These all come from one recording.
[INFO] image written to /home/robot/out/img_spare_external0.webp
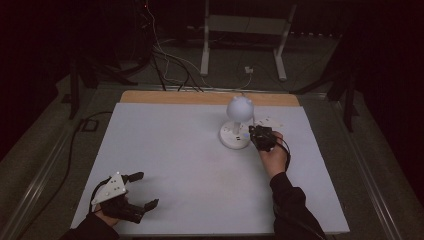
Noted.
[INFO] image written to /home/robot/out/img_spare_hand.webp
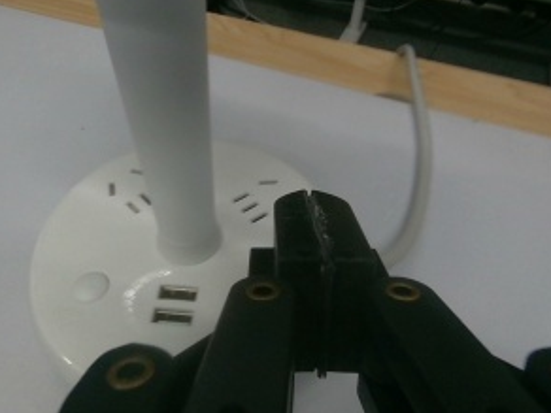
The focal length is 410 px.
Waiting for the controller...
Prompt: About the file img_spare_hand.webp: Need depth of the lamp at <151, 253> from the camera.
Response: about 15.1 centimetres

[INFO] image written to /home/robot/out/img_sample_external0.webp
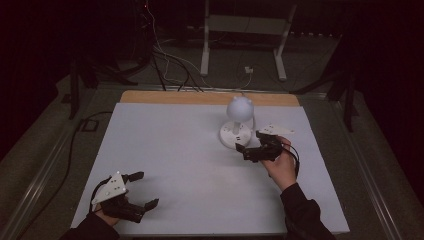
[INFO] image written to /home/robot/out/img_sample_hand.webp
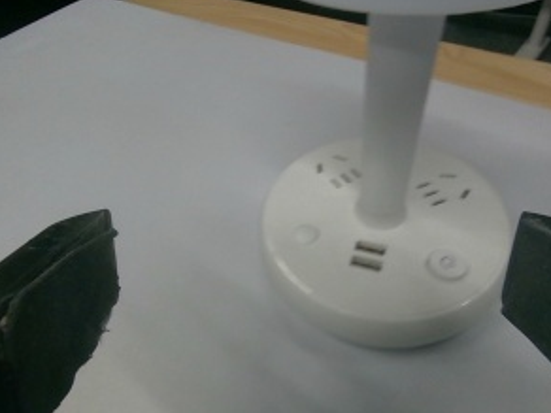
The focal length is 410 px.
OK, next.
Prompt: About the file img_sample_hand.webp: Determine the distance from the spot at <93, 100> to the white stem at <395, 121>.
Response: about 28.7 centimetres

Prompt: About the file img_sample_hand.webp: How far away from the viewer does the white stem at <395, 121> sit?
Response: about 15.1 centimetres

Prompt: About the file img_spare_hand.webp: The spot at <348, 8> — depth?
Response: about 192.5 centimetres

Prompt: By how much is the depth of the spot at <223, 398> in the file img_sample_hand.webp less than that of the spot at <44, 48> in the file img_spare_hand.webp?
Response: 11.2 centimetres

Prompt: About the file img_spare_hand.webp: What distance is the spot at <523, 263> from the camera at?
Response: about 19.7 centimetres

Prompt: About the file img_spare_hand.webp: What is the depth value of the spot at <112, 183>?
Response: about 17.1 centimetres

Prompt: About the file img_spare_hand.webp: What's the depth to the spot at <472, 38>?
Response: about 190.7 centimetres

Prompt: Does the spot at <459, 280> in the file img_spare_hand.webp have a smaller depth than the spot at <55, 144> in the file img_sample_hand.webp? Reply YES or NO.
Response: YES

